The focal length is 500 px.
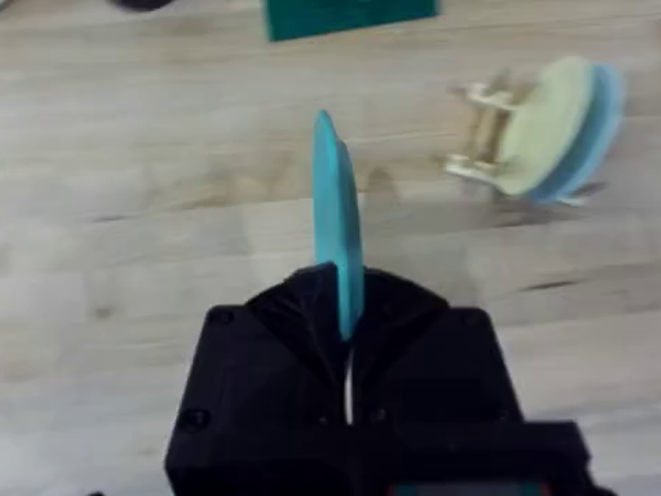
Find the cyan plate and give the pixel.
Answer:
(336,226)

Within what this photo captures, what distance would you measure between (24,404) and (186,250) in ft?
0.649

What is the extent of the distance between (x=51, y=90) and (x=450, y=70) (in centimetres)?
37.1

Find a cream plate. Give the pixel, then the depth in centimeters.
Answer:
[550, 124], 37.7 centimeters

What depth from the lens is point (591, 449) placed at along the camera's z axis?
1.485 ft

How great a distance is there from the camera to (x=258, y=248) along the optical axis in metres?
0.462

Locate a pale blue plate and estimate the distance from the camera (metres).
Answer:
[595, 117], 0.360 metres

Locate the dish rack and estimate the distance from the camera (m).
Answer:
(489, 138), 0.462 m

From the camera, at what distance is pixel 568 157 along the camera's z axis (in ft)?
1.231

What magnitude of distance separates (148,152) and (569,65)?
365mm

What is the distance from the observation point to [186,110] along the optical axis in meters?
0.468

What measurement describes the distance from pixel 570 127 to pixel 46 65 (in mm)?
458

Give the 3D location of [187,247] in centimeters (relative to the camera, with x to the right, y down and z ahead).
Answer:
(-13.0, -0.1, 46.3)

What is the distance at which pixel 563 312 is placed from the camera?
18.04 inches

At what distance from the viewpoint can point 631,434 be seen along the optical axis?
0.453m

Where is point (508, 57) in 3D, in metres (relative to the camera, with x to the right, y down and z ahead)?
(0.167, -0.179, 0.466)

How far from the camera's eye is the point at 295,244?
0.462 m

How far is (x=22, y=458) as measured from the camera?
1.491 ft
